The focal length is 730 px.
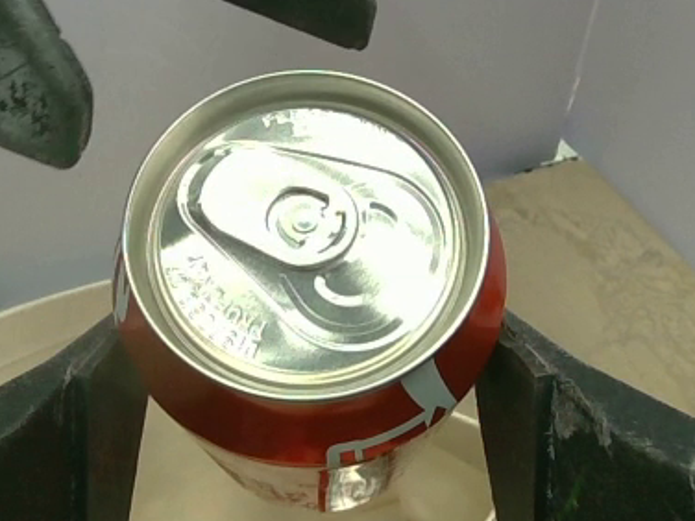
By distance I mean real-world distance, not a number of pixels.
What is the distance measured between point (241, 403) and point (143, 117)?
0.562 metres

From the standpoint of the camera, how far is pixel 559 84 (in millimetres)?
782

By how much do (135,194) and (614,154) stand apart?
731 millimetres

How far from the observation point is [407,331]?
0.102 metres

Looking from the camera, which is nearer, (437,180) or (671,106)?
(437,180)

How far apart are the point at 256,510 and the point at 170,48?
14.33 inches

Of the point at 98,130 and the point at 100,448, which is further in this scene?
the point at 98,130

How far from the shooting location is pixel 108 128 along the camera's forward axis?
612 millimetres

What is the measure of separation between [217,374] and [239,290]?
0.013 m

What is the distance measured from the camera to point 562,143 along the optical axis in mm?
843

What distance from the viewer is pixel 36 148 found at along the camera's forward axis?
9.7 cm

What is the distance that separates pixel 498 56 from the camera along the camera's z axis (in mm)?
722

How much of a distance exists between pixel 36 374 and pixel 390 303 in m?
0.053

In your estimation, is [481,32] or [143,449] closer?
[143,449]

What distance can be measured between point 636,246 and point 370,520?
384 millimetres

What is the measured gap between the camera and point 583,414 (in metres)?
0.090

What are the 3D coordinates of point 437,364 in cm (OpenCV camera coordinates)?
(1.3, 1.5, 10.3)

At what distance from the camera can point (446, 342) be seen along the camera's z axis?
10.2cm

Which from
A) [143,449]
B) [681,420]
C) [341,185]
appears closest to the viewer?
[681,420]

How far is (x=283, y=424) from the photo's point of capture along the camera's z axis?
0.329ft

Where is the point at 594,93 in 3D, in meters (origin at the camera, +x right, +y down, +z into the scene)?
(0.259, -0.176, 0.766)

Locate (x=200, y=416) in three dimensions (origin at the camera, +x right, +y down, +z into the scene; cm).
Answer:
(-2.1, 2.2, 10.3)

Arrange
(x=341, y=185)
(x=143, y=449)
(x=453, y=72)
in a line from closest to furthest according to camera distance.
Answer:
1. (x=341, y=185)
2. (x=143, y=449)
3. (x=453, y=72)
